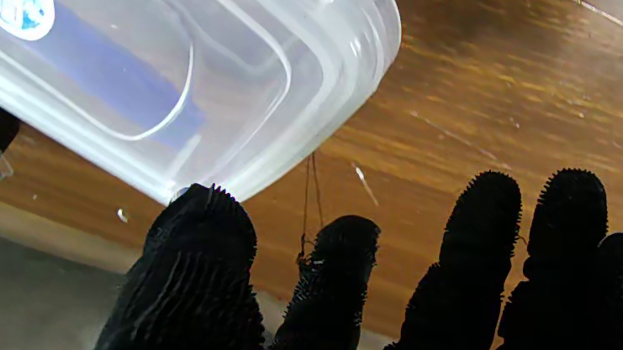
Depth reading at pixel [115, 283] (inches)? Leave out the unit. 19.4
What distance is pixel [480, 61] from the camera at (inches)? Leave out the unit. 6.6
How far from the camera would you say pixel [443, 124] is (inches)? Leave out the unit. 7.9
